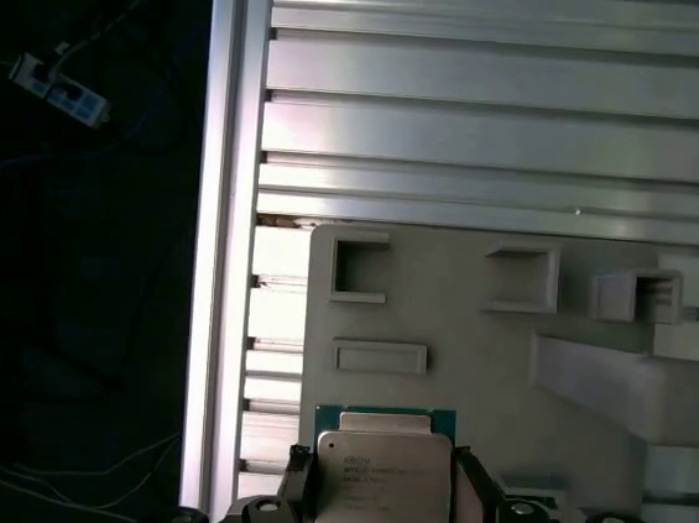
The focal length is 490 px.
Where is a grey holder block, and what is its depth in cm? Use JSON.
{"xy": [523, 268], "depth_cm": 30.2}
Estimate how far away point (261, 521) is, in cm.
10.6
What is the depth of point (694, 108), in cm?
30.5
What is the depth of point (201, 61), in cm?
115.0
